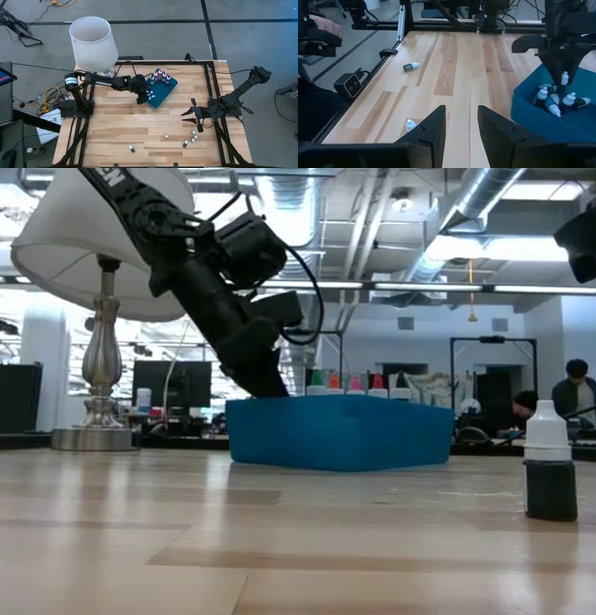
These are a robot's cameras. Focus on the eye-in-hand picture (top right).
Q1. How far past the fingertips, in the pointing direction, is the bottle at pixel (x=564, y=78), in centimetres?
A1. The remaining forward travel before the fingers are even with the bottle at pixel (x=564, y=78) is 19.5 cm.

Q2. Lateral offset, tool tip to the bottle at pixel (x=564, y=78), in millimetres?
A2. The left-right offset of the bottle at pixel (x=564, y=78) with respect to the end effector is 226 mm right.

